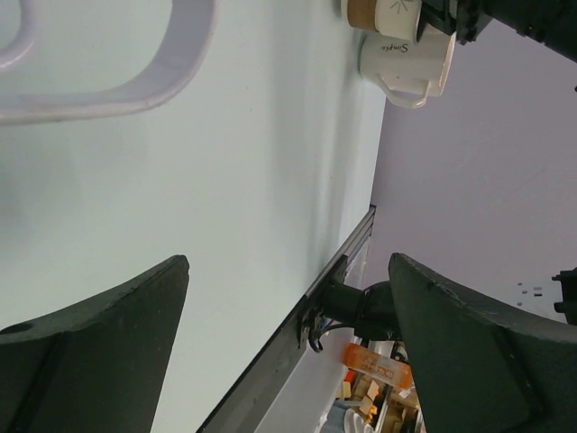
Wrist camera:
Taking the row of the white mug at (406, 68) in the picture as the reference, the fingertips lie below it.
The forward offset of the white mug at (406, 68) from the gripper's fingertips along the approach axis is 35.8 cm.
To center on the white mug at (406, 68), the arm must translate right.
